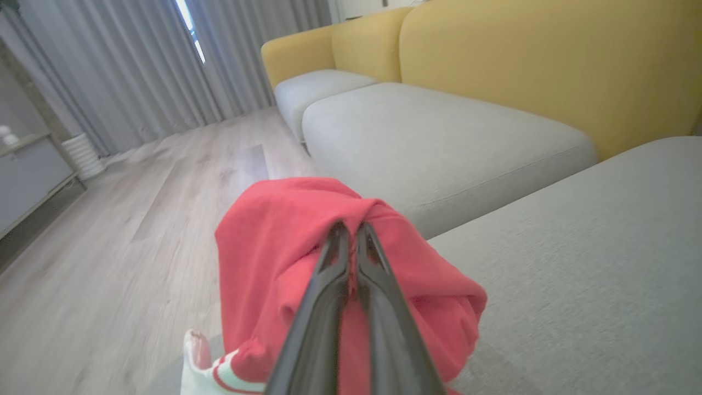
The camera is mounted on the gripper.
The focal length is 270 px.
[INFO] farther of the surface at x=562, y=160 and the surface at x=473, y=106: The surface at x=473, y=106
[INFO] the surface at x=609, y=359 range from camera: 21.7 centimetres
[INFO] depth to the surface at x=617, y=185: 40.6 centimetres
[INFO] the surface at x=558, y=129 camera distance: 65.5 centimetres
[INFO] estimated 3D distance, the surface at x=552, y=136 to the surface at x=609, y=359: 57.3 centimetres
